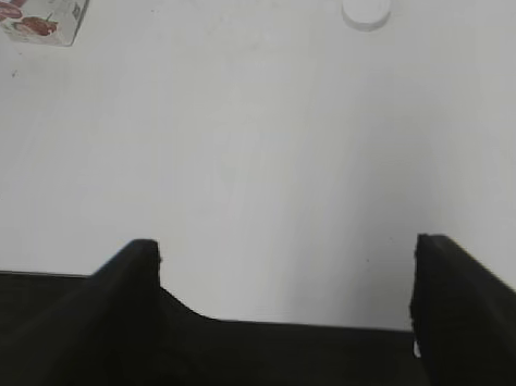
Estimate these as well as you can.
- How big is the gap between the gripper tips and the round white cap @ (367,0)? Measure in centimetres. Roughly is fine. Leave out the unit.
= 37
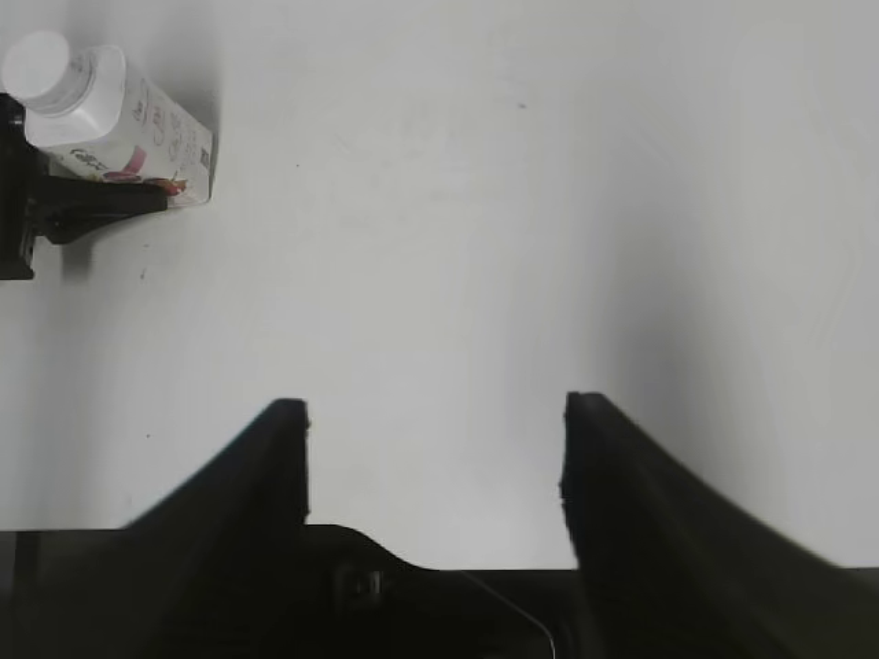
- How big is the gap between the gripper tips and the bottle? Measure in centimetres. Roughly is fine. Leave out the unit.
= 32
